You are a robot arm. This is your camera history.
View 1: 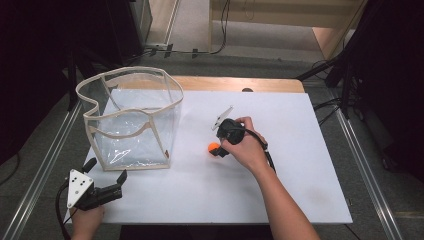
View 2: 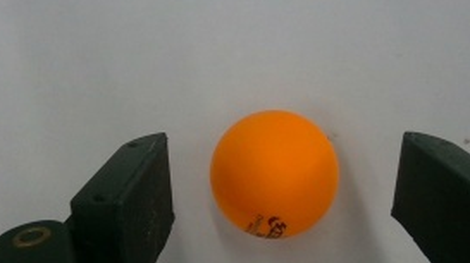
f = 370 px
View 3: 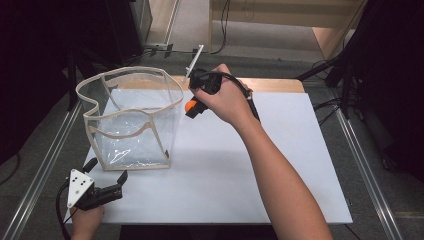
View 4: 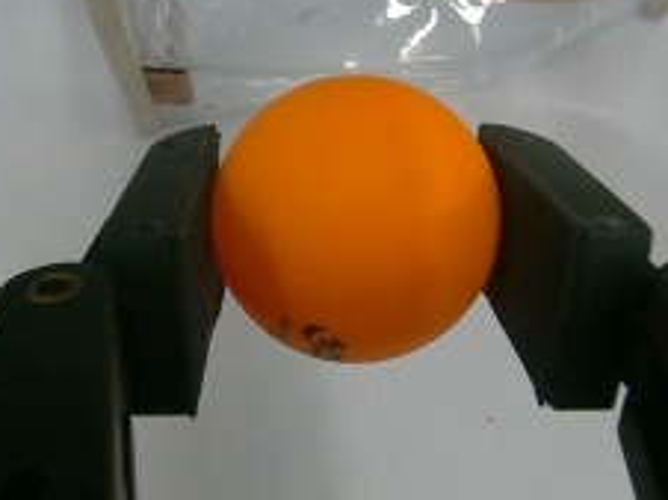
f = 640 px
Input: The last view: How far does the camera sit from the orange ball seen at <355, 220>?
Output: 0.087 metres.
